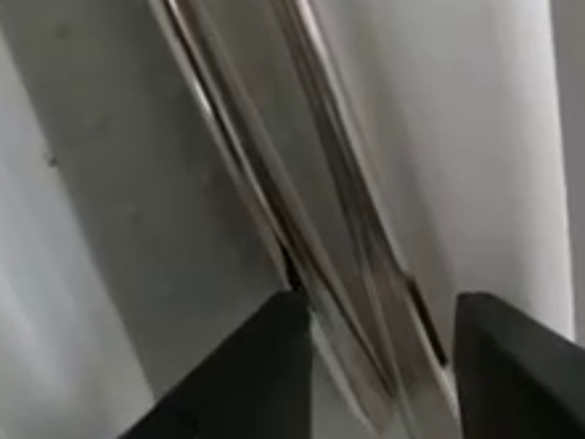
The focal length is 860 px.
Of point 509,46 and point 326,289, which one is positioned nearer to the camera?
point 509,46

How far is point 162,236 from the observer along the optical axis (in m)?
0.108

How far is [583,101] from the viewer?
132 mm

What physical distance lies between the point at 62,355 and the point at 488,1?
6.6 cm

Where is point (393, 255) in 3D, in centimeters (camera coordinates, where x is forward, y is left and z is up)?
(11.5, -1.3, -0.5)

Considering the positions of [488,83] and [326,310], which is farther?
[326,310]

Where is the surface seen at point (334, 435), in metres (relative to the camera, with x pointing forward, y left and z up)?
(0.123, -0.006, -0.031)

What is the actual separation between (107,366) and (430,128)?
50 mm

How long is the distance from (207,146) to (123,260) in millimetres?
18

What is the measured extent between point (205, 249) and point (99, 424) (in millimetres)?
26

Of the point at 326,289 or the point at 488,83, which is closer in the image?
the point at 488,83

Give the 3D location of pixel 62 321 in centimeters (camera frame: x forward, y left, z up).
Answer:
(10.6, 2.8, -1.2)

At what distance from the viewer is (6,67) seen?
9.7 centimetres

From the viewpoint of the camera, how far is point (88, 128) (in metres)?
0.102

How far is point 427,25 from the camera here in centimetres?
9.5

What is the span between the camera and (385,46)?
100 mm

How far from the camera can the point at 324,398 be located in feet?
0.397

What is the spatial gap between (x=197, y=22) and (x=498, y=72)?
3.6 centimetres

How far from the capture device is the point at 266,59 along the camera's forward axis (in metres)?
0.106

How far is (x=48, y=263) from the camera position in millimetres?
104
